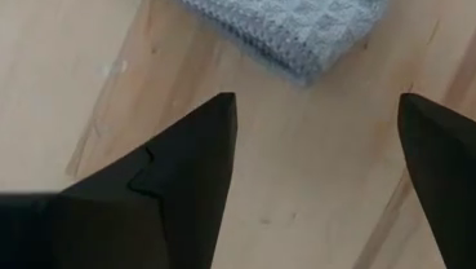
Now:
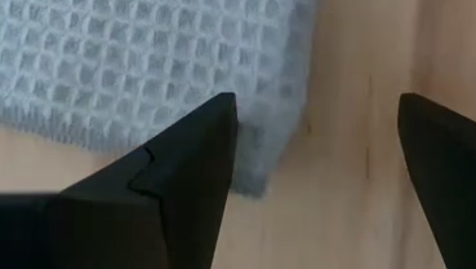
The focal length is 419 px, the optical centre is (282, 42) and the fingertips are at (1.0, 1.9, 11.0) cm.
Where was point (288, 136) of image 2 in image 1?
[355, 40]
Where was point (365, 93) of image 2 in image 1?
[426, 40]
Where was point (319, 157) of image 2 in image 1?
[364, 80]
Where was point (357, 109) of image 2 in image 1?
[413, 51]
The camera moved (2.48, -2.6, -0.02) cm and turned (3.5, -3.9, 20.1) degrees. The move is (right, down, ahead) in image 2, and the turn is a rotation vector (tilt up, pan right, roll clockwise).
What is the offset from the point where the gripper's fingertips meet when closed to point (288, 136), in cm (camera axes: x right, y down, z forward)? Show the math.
Same point in image 1: (355, 40)
Lens distortion: small
Without the rotation = (355, 40) rotated by (-3.5, 3.9, -20.1) degrees = (383, 35)
Parallax in y = 35 - 136 = -101 px
Pixels from centre = 35 - 42 = -7 px
Depth = (focal length · move down - pixels from centre · move ahead) / parallax = (419 · (-2.6) - (-7) · (-0.02)) / (-101) = (-1089.4 - 0.14) / (-101) = -1089.54 / (-101) = 10.8 cm
Right of the camera = (x - centre x) · depth / focal length = (288 - 282) · 10.8 / 419 = 0.2 cm
Down from the camera = (y - centre y) · depth / focal length = (136 - 42) · 10.8 / 419 = 2.4 cm
From the fingertips = (right, down, depth) - fingertips = (0.2, 2.4, 10.8) - (1.0, 1.9, 11.0) = (-0.8, 0.5, -0.2) cm
Between the fingers? yes
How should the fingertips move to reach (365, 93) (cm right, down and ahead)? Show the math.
Same point in image 1: (426, 40)
Lens distortion: small
Without the rotation = (426, 40) rotated by (-3.5, 3.9, -20.1) degrees = (452, 10)
Parallax in x = 452 - 365 = 87 px
Pixels from centre = 452 - 282 = 170 px
Depth = (focal length · move right - pixels from centre · move ahead) / parallax = (419 · 2.48 - 170 · (-0.02)) / 87 = (1039.12 - (-3.4)) / 87 = 1042.52 / 87 = 12.0 cm
Right of the camera = (x - centre x) · depth / focal length = (365 - 282) · 12.0 / 419 = 2.4 cm
Down from the camera = (y - centre y) · depth / focal length = (93 - 42) · 12.0 / 419 = 1.5 cm
From the fingertips = (right, down, depth) - fingertips = (2.4, 1.5, 12.0) - (1.0, 1.9, 11.0) = (1.4, -0.4, 1.0) cm
Between the fingers? maybe
